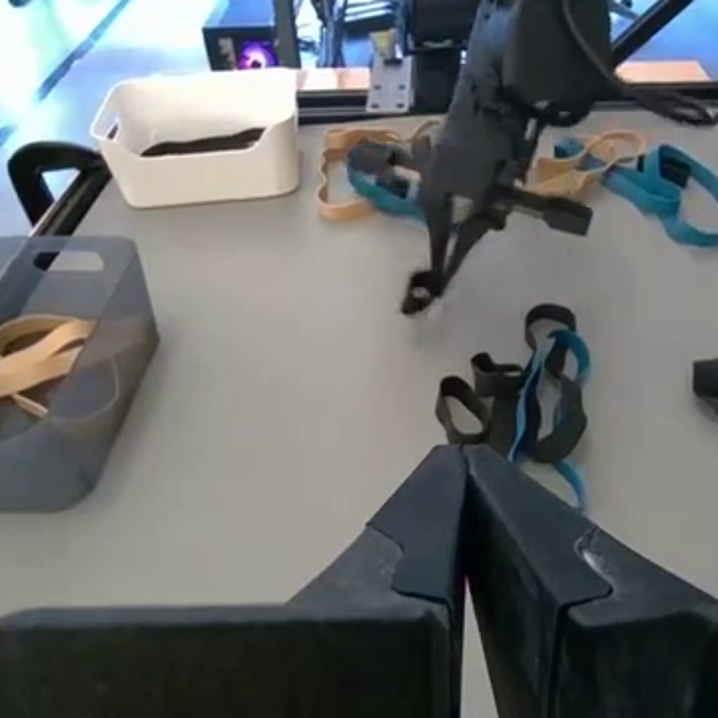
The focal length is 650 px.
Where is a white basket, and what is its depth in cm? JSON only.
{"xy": [170, 108], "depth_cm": 72.1}
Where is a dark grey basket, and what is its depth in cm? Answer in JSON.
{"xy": [6, 461], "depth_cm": 36.3}
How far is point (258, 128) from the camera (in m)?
0.73
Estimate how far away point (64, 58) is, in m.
3.25
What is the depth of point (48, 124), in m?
2.73
